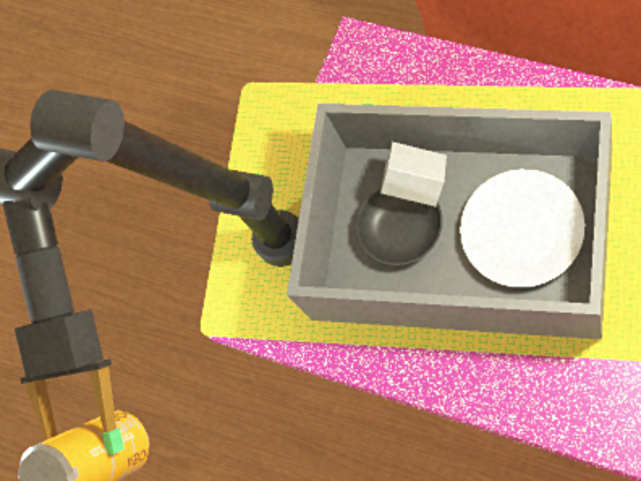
- Give me the depth of the can near x=80, y=463. Use metres. Answer in a sentence.
- The camera sees the can near x=80, y=463 at a depth of 1.11 metres.
- Estimate the true distance between the spot at x=28, y=229 and the block near x=413, y=174. Use metres. Answer in a sentence.
- The spot at x=28, y=229 and the block near x=413, y=174 are 0.52 metres apart.
- What's the distance to the block near x=413, y=174 from the camera position, in metres? Answer in a sentence.
- Relative to the camera, the block near x=413, y=174 sits at a depth of 1.45 metres.
- Camera-to-spot at x=476, y=185 range, in metres? Answer in a sentence.
- The spot at x=476, y=185 sits 1.51 metres from the camera.
